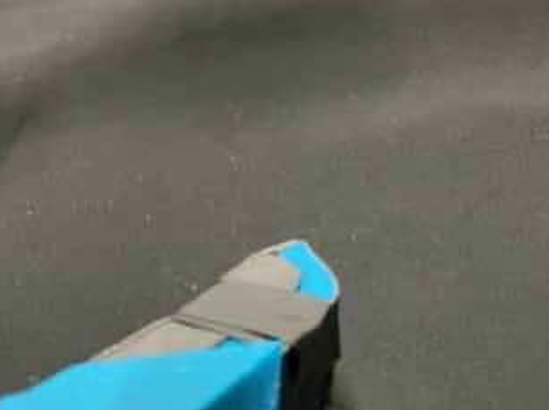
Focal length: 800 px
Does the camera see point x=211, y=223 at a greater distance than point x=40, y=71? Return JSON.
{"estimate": false}
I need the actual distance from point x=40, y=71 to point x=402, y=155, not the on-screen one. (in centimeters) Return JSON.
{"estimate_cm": 20.9}
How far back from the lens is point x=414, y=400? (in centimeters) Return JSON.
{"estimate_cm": 22.3}
